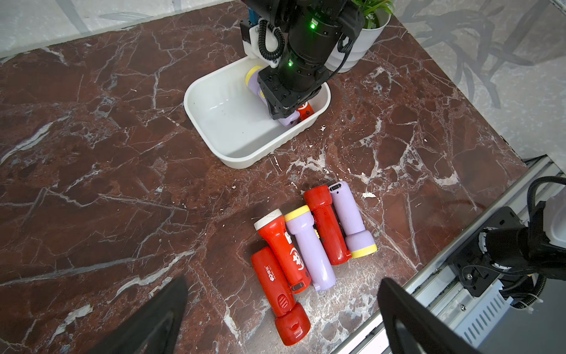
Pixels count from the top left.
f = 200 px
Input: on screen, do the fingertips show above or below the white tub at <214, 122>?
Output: below
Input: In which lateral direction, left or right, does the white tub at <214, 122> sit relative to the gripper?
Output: left
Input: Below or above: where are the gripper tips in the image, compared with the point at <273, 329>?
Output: above
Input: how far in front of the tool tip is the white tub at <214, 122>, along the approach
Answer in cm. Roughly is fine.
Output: 33
